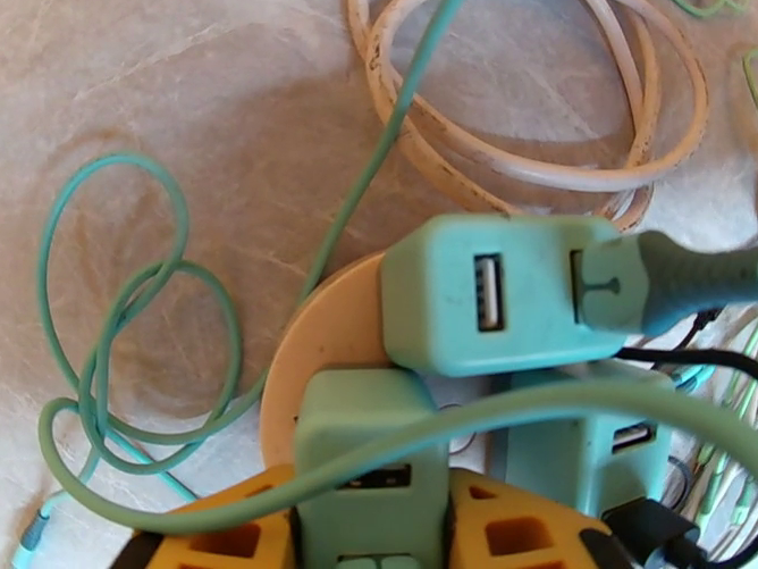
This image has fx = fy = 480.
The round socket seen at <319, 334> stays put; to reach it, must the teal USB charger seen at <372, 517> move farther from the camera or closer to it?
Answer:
farther
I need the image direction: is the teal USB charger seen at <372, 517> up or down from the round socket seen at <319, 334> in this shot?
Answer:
down
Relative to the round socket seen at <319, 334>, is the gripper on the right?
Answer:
yes
